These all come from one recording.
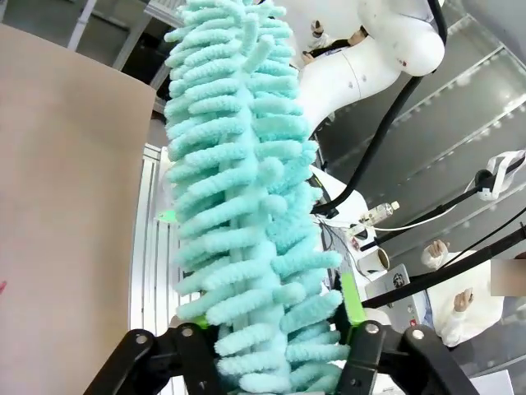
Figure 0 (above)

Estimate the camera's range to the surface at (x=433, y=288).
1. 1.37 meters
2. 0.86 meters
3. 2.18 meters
1
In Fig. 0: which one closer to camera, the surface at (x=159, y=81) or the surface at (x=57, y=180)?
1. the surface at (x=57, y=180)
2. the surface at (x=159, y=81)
1
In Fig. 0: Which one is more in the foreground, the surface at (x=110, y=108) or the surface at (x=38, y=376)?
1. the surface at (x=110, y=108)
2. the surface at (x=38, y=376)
2
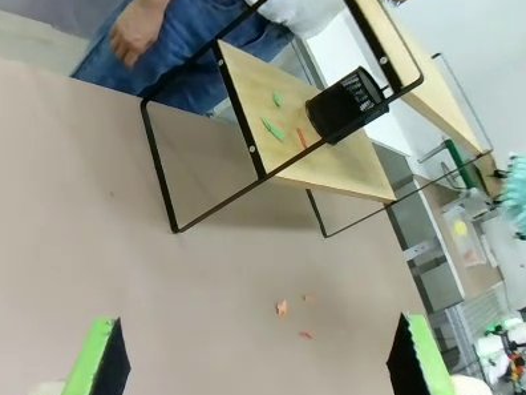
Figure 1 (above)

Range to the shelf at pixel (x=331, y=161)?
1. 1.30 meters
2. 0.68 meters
2
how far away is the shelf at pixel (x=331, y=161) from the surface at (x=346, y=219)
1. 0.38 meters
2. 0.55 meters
1
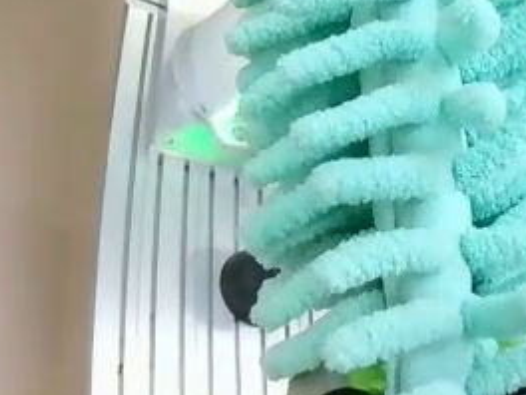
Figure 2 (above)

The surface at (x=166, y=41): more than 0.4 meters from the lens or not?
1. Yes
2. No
1
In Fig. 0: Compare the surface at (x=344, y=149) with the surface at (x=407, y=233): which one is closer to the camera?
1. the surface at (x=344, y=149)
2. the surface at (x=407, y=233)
2
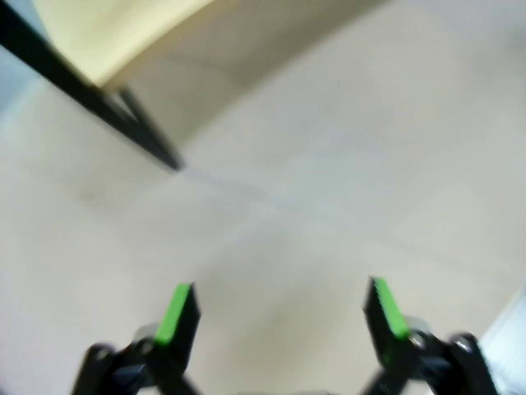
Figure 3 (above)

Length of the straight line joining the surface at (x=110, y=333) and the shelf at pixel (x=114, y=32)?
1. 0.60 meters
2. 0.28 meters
2
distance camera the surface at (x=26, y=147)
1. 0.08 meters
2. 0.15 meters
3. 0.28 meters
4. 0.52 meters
3
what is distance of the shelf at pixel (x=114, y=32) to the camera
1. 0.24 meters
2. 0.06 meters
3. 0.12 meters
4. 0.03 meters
3
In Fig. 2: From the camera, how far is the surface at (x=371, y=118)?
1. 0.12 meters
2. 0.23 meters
1
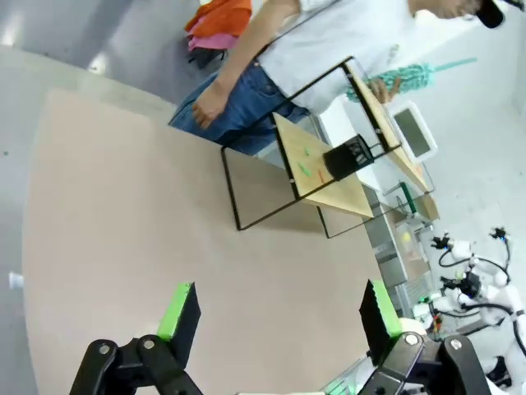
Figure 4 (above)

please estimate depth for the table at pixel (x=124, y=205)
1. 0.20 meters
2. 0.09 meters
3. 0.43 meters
3
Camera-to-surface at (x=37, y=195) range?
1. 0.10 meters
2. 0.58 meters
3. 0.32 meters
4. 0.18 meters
3
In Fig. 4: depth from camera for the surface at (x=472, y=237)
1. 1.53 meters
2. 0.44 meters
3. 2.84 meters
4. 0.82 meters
3
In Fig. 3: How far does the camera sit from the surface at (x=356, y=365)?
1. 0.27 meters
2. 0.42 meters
1
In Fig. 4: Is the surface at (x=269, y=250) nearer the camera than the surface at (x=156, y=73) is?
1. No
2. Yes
2
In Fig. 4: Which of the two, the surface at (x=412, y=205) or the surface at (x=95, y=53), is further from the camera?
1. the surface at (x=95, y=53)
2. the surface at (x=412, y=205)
2
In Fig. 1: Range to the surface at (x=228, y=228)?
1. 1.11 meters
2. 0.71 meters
2
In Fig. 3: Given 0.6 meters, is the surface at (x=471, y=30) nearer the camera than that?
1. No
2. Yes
2
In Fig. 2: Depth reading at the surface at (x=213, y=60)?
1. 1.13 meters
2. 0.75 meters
2
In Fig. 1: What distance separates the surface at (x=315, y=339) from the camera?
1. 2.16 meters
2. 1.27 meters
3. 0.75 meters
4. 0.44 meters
3
